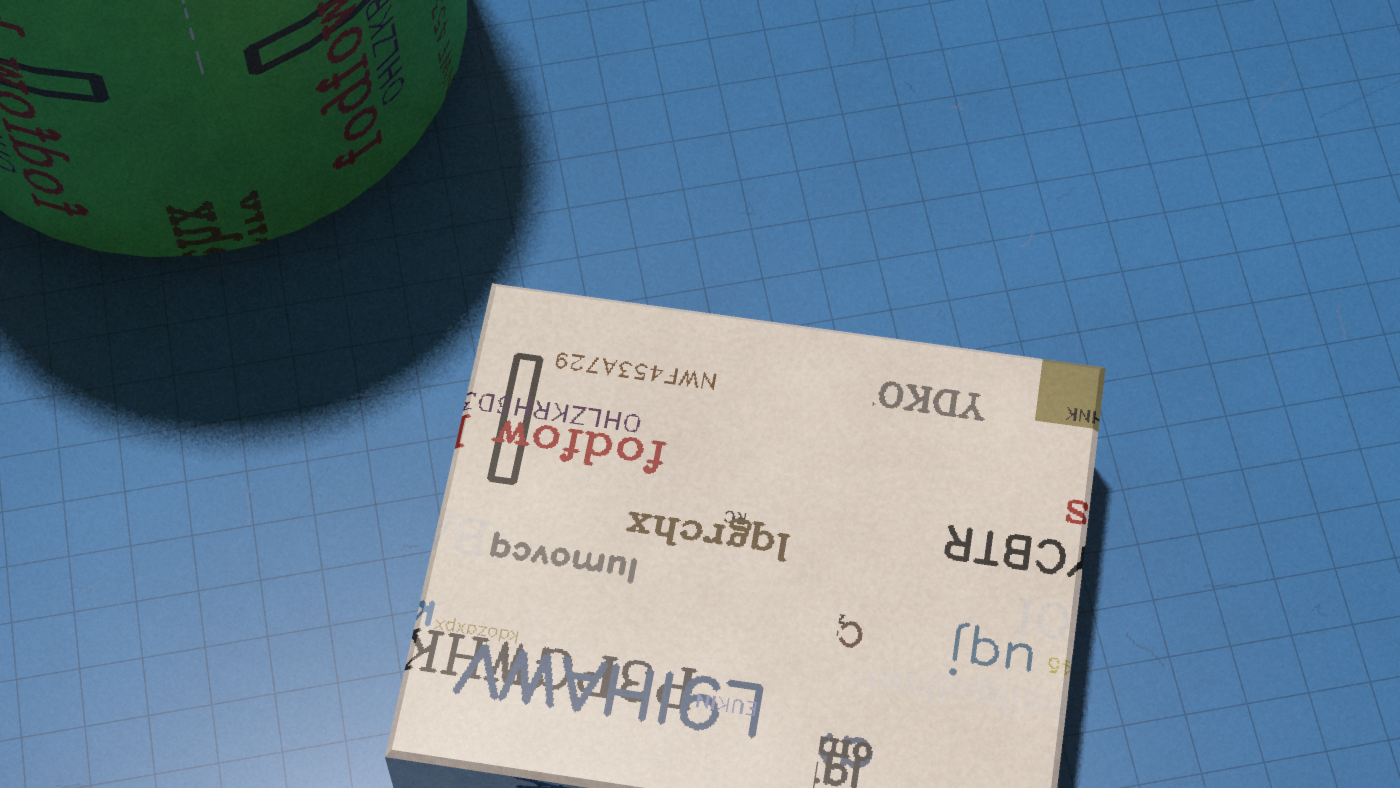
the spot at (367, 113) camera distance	429 mm
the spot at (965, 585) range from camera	390 mm
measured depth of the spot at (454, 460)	400 mm
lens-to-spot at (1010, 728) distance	381 mm
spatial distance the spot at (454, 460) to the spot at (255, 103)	56 mm
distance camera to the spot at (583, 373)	405 mm
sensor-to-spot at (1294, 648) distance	415 mm
